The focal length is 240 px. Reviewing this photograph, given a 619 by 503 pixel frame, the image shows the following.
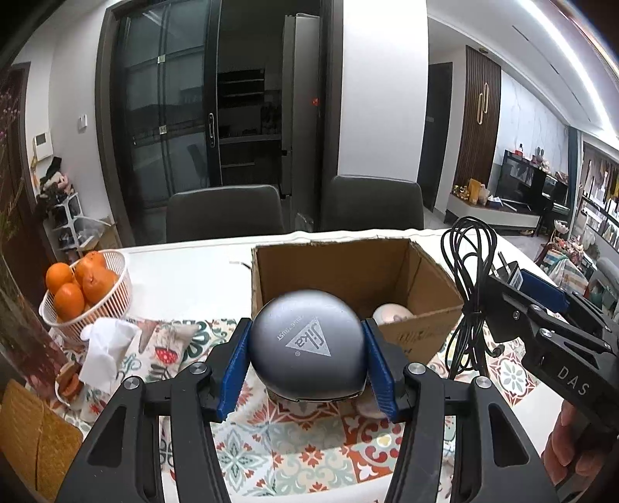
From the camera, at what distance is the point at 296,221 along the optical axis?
5.776 ft

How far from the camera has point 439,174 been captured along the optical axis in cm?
257.2

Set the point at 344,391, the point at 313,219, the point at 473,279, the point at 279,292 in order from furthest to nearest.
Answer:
1. the point at 313,219
2. the point at 473,279
3. the point at 279,292
4. the point at 344,391

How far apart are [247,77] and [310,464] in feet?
11.635

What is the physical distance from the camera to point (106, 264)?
1.402 feet

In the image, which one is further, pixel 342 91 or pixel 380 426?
pixel 342 91

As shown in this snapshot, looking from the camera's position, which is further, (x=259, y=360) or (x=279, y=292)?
(x=279, y=292)

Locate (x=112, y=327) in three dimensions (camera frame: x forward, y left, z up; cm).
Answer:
(22.4, 25.2, -8.4)

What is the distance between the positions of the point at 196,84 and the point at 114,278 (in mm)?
1300

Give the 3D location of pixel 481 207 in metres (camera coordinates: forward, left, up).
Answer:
(2.084, -1.952, 0.626)

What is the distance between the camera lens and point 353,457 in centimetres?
20.9

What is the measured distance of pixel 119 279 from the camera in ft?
1.137

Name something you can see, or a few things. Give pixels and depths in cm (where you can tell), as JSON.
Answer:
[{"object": "tissue pouch", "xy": [112, 348], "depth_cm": 20.8}, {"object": "cable", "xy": [469, 271]}, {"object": "round grey case", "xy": [308, 344], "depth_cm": 9.2}, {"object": "open cardboard box", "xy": [348, 271], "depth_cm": 34.7}]

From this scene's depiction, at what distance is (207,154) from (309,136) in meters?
0.668

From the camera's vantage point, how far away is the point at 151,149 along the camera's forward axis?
1.163 metres

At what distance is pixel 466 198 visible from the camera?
219.5 centimetres

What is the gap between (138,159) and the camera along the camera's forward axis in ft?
3.851

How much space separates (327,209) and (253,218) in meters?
0.277
